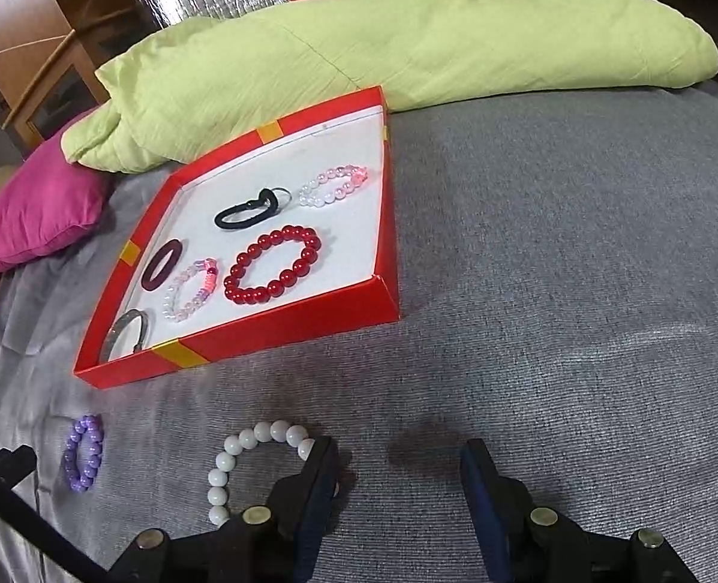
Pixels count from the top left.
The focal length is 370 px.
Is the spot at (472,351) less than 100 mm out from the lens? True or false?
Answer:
False
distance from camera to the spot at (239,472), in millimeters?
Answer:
Around 151 mm
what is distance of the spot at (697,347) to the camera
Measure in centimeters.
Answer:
Around 10.7 cm
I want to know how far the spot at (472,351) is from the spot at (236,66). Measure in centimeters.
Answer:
Around 38.2 cm
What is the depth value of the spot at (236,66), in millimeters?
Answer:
Around 335 mm
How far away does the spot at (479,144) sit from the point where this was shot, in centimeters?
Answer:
Around 25.2 cm
